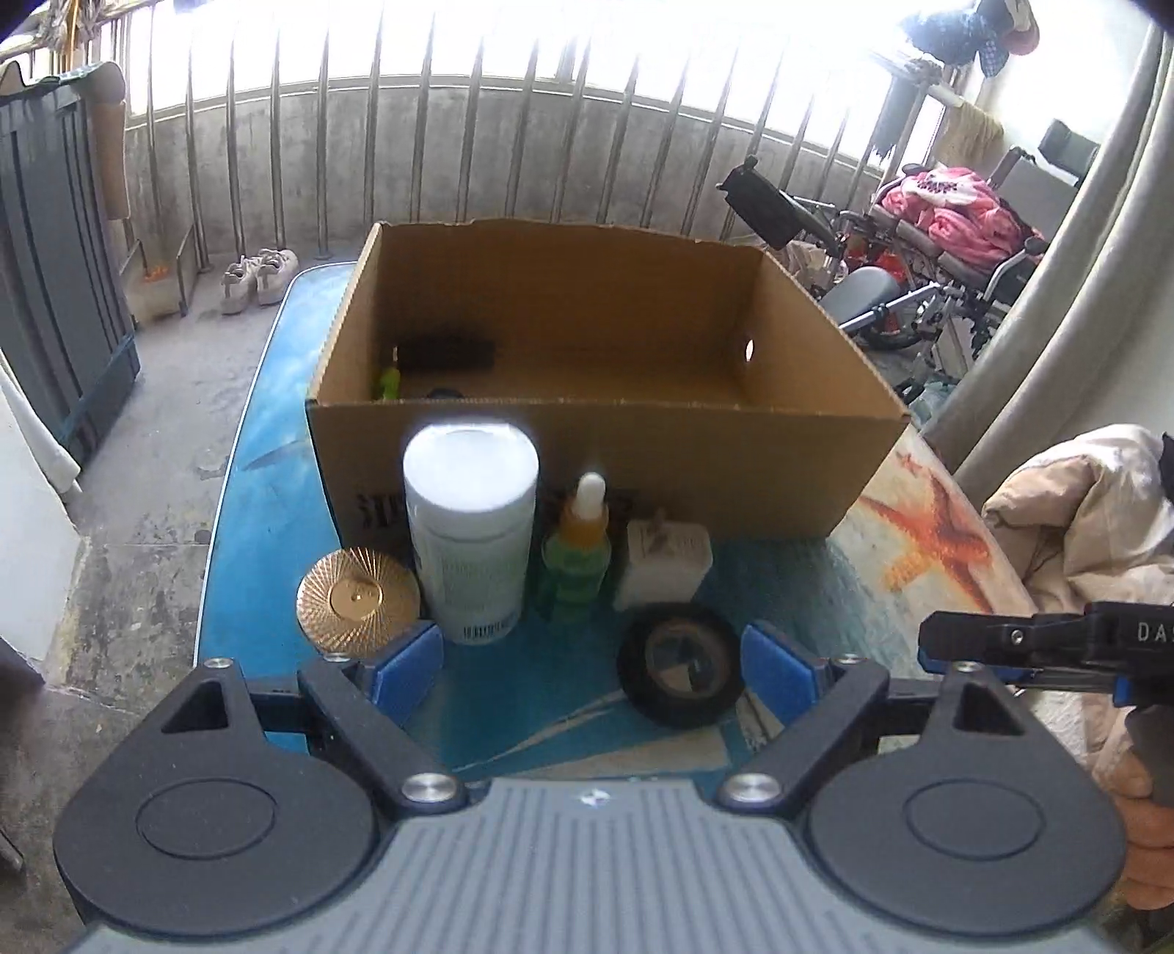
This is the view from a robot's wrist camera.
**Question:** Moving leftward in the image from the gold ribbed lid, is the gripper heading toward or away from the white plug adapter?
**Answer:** away from

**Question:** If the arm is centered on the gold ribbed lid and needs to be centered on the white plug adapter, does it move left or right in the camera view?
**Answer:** right

